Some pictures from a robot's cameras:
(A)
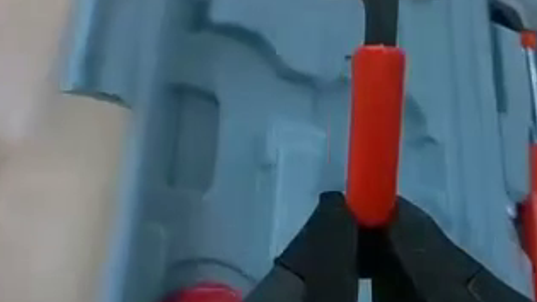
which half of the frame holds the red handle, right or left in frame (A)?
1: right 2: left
1
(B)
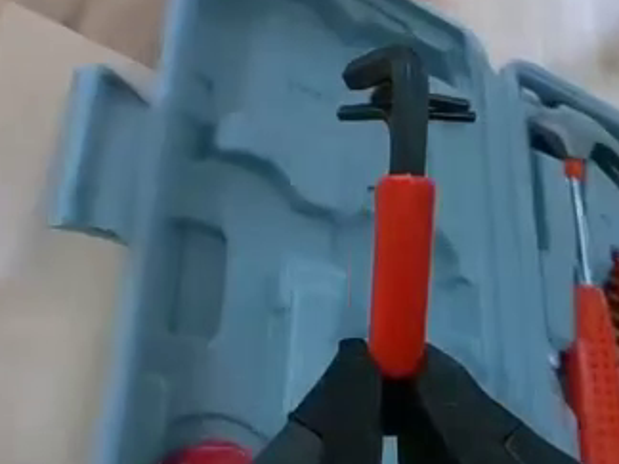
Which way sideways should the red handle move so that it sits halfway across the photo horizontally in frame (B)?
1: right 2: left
2
